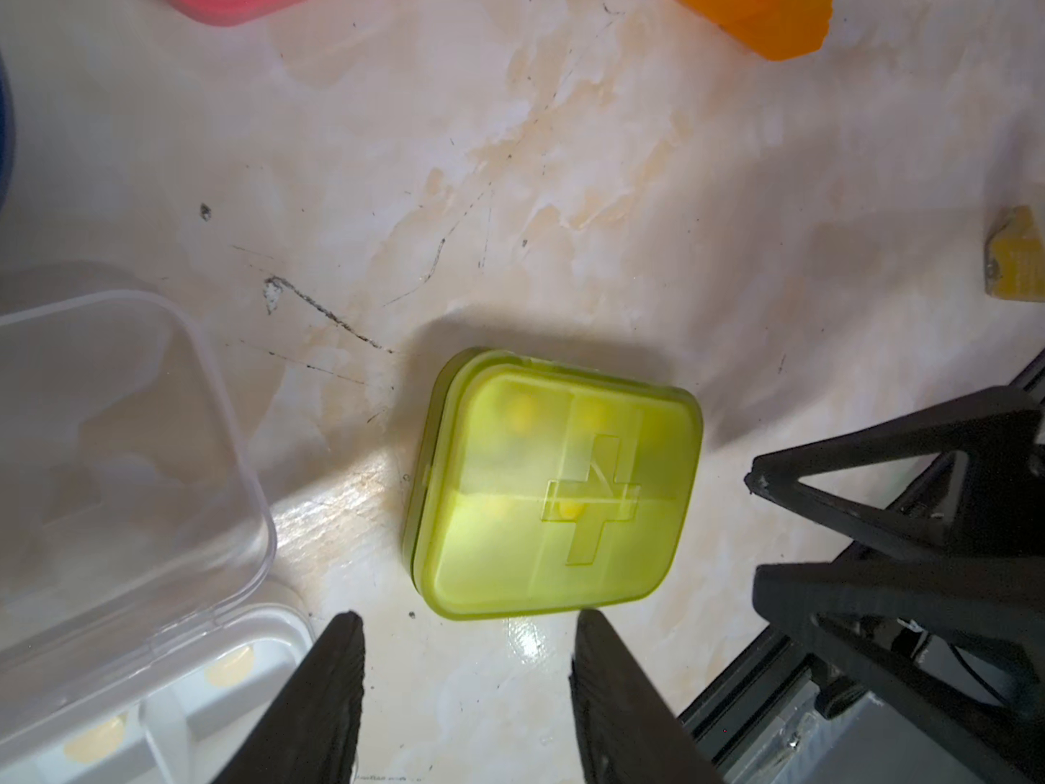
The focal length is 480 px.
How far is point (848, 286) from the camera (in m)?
0.23
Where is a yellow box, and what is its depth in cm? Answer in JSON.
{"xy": [555, 471], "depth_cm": 13.8}
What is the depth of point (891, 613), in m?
0.12
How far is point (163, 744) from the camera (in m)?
0.11
